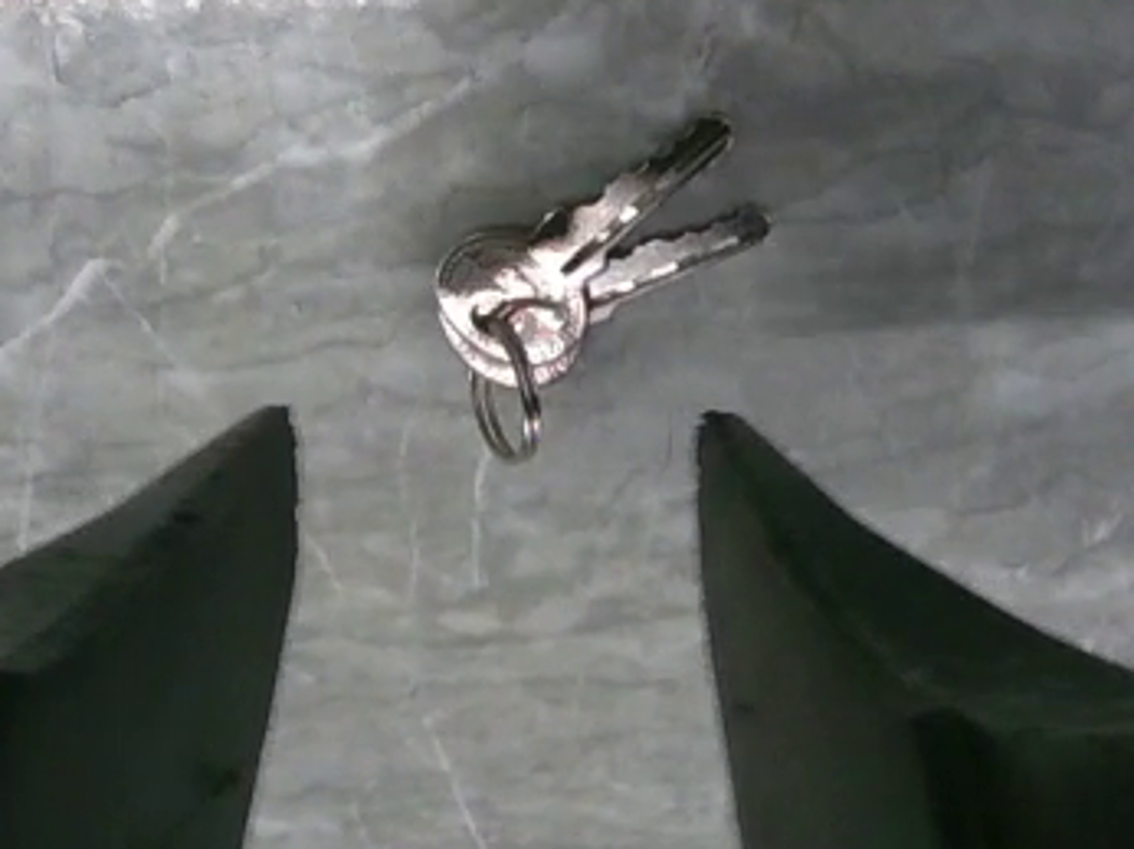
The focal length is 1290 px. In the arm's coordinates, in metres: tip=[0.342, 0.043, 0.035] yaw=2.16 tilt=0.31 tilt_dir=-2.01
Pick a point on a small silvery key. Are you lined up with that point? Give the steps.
Small silvery key: pixel (526, 293)
Going straight down, the gripper lands at: (526, 325)
Offset right in the picture ≈ 0.000 m
Offset up in the picture ≈ 0.005 m
Picture right, in the arm's axes = (cos(yaw), sin(yaw)) = (cos(2.16), sin(2.16)) = (-0.556, 0.831)
Picture up, in the arm's axes = (-sin(yaw), cos(yaw)) = (-0.831, -0.556)
Move = offset right × picture right + offset up × picture up = 0.000 × (-0.556, 0.831) + 0.005 × (-0.831, -0.556) = (-0.004, -0.003) m
New position = tip + move = (0.342, 0.043) + (-0.004, -0.003) = (0.338, 0.040) m
Distance to move = √((-0.004)² + (-0.003)²) = 0.005 m
Lined up (within 0.02 m)? 0.005 < 0.02, so yes
